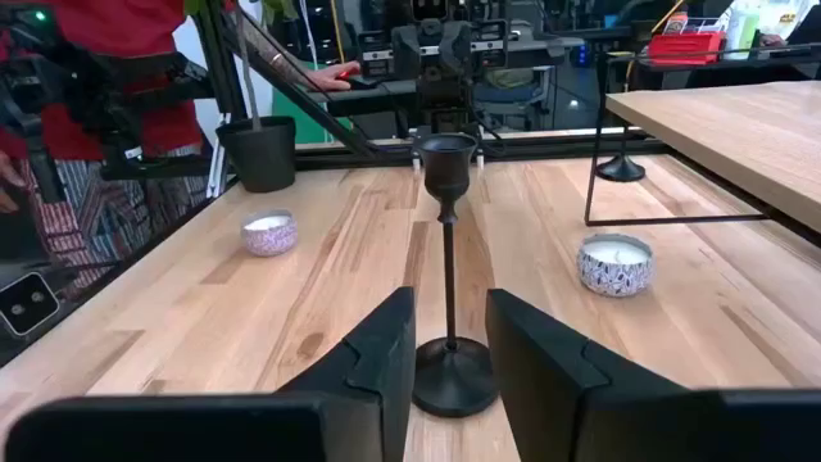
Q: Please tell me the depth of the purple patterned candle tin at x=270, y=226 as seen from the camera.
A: Around 46.8cm.
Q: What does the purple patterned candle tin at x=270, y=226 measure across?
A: Around 5.6cm.
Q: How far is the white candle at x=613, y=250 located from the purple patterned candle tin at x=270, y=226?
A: Around 35.6cm.
